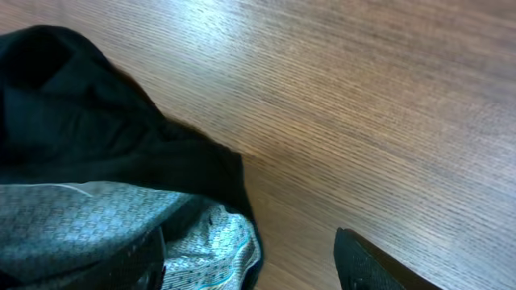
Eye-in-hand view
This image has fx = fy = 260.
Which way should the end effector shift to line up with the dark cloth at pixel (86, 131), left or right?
left
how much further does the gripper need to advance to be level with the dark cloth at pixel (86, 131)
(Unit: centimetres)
around 11.0 cm
